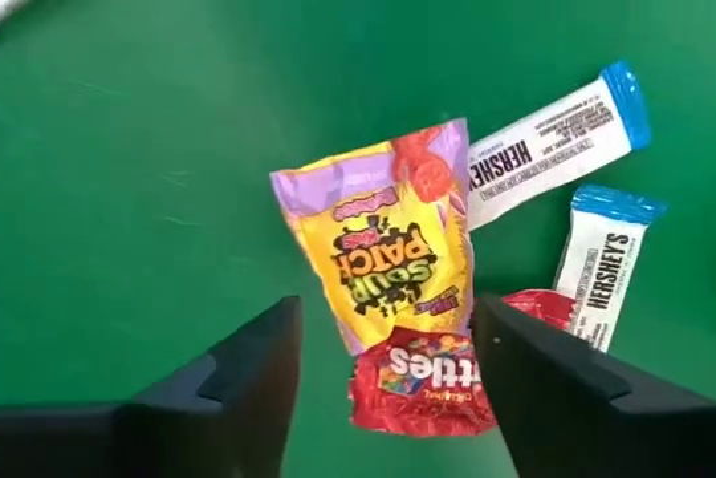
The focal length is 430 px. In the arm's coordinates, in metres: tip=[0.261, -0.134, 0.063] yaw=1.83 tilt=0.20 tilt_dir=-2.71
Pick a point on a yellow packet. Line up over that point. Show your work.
Yellow packet: at (383, 239)
Going straight down, the gripper lands at: (384, 268)
Gap right in the image: about 0.000 m
Gap up in the image: about 0.010 m
Image right, in the arm's axes = (cos(yaw), sin(yaw)) = (cos(1.83), sin(1.83)) = (-0.256, 0.967)
Image up, in the arm's axes = (-sin(yaw), cos(yaw)) = (-0.967, -0.256)
Move = gap right * image right + gap up * image up = 0.000 * (-0.256, 0.967) + 0.010 * (-0.967, -0.256) = (-0.010, -0.003) m
Goal = tip + move = (0.261, -0.134) + (-0.010, -0.003) = (0.251, -0.137) m
Length of the move = sqrt((-0.010)^2 + (-0.003)^2) = 0.010 m
Already lined up (within 0.02 m)? 0.010 < 0.02, so yes
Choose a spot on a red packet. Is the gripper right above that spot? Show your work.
Red packet: at (423, 379)
Going straight down, the gripper lands at: (384, 268)
Gap right in the image: about 0.018 m
Gap up in the image: about -0.050 m
Image right, in the arm's axes = (cos(yaw), sin(yaw)) = (cos(1.83), sin(1.83)) = (-0.256, 0.967)
Image up, in the arm's axes = (-sin(yaw), cos(yaw)) = (-0.967, -0.256)
Move = gap right * image right + gap up * image up = 0.018 * (-0.256, 0.967) + (-0.050) * (-0.967, -0.256) = (0.044, 0.030) m
Goal = tip + move = (0.261, -0.134) + (0.044, 0.030) = (0.305, -0.104) m
Length of the move = sqrt(0.044^2 + 0.030^2) = 0.053 m
Lined up (within 0.02 m)? 0.053 >= 0.02, so no
